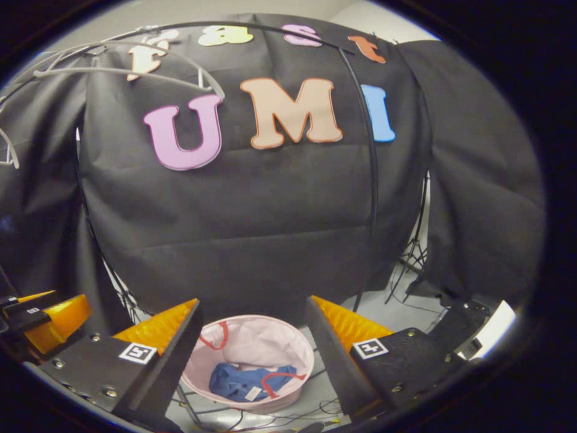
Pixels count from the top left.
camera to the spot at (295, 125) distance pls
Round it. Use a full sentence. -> In this image, the depth of the spot at (295, 125) is roughly 25 inches.
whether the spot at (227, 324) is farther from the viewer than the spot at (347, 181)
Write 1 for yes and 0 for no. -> 0
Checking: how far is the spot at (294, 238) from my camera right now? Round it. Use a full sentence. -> From the lens, the spot at (294, 238) is about 29 inches away.
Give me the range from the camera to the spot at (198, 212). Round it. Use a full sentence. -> The z-distance from the camera to the spot at (198, 212) is 25 inches.
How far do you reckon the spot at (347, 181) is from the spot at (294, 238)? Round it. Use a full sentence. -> A string stretched from the spot at (347, 181) to the spot at (294, 238) would measure 13 inches.
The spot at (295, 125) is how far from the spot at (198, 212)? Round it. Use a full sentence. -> The 3D distance between the spot at (198, 212) and the spot at (295, 125) comes to 19 inches.
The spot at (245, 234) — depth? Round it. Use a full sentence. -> The range from the camera to the spot at (245, 234) is 28 inches.
